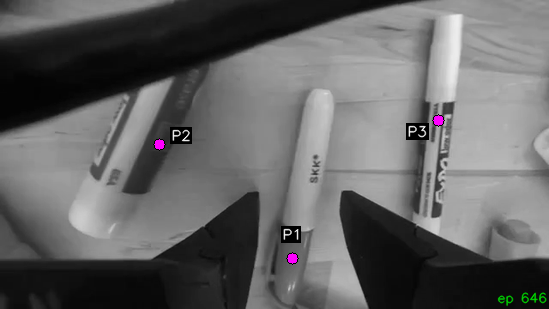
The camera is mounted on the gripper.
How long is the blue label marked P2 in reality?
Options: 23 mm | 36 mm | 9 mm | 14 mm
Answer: 36 mm
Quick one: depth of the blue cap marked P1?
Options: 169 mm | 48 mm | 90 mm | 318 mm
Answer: 90 mm
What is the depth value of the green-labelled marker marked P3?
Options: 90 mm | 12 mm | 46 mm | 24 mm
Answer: 90 mm
